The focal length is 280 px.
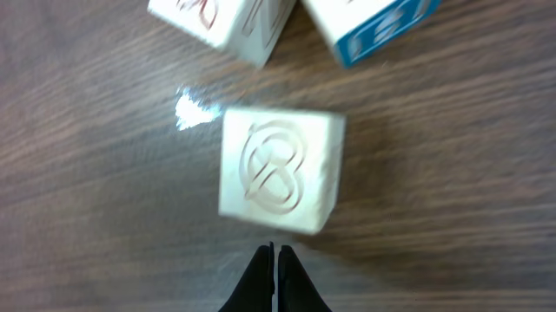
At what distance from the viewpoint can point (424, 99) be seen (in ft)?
0.283

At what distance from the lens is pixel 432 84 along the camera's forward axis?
0.085 metres

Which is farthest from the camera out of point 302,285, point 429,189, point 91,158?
point 91,158

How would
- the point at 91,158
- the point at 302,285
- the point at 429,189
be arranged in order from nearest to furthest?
the point at 302,285
the point at 429,189
the point at 91,158

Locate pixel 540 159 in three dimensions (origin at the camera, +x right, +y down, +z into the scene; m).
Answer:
(0.074, 0.001, 0.078)

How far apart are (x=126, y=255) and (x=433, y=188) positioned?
0.137 m

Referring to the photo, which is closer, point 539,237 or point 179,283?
point 539,237

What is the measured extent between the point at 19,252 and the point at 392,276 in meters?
0.207

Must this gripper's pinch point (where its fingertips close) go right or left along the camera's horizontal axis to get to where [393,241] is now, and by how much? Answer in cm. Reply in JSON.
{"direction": "right", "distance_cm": 4.0}

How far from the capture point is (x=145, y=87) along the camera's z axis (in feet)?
0.402

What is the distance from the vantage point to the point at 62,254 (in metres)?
0.154

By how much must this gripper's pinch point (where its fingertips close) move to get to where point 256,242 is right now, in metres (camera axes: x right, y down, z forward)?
(-0.007, 0.000, 0.017)

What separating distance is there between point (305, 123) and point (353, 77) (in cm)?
3.5

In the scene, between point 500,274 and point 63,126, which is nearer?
point 500,274

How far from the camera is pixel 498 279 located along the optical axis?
0.277 ft

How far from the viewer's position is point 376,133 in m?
0.092

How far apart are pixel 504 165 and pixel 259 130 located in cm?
7.2

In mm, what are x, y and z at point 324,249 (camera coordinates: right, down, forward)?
(18, 34, 102)

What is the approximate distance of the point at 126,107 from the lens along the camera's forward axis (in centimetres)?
12.7

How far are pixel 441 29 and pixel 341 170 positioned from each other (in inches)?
2.05

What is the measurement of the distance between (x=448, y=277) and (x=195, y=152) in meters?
0.101

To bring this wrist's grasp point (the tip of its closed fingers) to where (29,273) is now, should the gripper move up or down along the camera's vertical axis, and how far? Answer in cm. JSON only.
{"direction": "down", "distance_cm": 3.6}

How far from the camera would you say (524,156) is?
0.260 feet

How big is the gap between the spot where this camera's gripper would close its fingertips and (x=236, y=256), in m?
0.026

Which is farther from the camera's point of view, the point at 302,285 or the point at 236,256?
the point at 236,256

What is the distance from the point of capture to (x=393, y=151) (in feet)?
0.298

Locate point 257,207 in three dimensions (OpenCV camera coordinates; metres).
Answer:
(-0.005, 0.014, 0.075)
